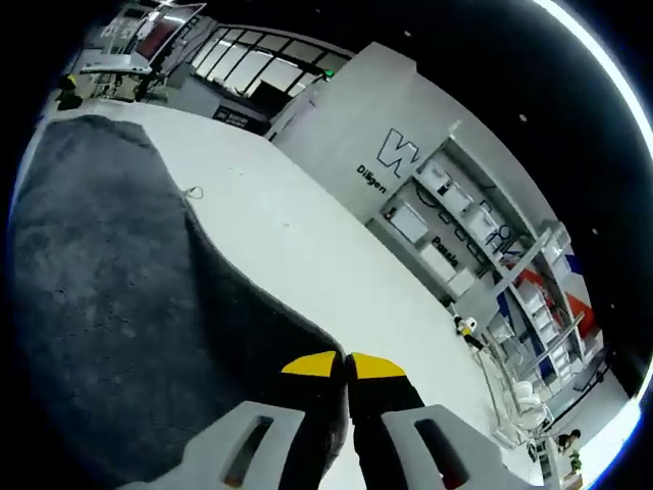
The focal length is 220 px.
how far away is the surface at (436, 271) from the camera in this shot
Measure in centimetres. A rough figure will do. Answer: 212 cm
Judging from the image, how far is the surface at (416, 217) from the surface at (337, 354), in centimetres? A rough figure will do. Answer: 222 cm
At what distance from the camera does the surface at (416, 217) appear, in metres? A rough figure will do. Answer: 2.13 m
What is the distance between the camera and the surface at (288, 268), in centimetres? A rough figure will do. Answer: 36 cm
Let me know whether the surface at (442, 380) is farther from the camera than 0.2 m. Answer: Yes
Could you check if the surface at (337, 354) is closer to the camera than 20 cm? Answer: Yes
